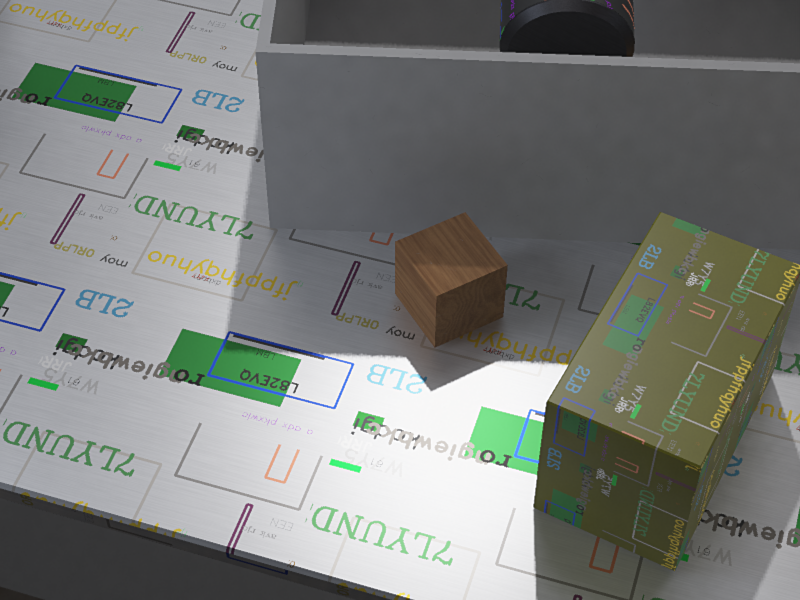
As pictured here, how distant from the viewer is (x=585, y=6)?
2.589 ft

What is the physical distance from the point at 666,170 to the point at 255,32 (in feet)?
0.89

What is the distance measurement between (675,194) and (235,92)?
25.4 cm

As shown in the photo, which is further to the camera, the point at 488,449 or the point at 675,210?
the point at 675,210

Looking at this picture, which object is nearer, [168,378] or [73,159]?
[168,378]

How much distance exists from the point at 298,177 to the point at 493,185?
0.10m

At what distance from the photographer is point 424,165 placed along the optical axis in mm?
811

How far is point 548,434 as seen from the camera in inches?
27.47

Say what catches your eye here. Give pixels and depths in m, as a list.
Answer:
- block [450,279]: 0.779 m

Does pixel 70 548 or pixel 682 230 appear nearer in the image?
pixel 70 548

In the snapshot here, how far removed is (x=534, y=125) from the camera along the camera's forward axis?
0.79m

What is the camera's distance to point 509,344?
804 mm

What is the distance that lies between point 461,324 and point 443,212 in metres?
0.07

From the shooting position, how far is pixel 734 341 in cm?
70.3

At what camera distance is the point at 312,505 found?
745 millimetres

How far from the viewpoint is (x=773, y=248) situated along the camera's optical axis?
84.5 centimetres

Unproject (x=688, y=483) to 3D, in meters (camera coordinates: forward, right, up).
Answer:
(0.673, 0.117, -0.074)

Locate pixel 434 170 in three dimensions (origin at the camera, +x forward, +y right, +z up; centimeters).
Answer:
(81.3, 1.7, 6.3)
